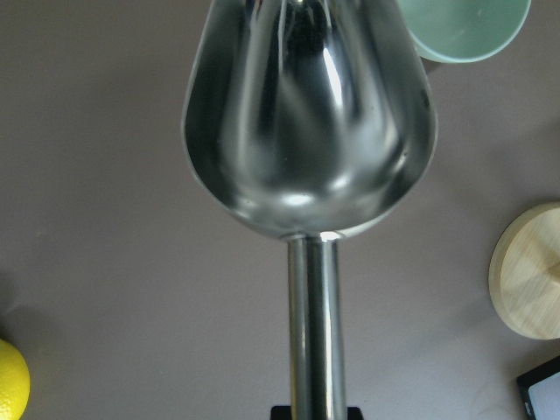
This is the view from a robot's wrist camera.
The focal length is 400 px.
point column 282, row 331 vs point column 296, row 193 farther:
point column 282, row 331
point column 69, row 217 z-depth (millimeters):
356
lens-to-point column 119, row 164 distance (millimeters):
359
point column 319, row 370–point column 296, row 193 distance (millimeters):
44
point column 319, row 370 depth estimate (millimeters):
100
